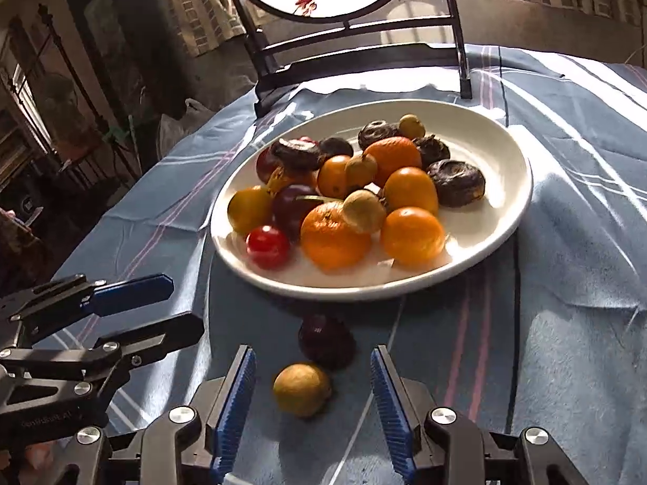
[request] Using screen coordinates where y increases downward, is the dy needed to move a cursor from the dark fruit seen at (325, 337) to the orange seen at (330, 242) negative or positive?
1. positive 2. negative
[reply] 2. negative
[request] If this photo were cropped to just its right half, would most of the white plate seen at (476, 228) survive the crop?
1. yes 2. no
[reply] 1. yes
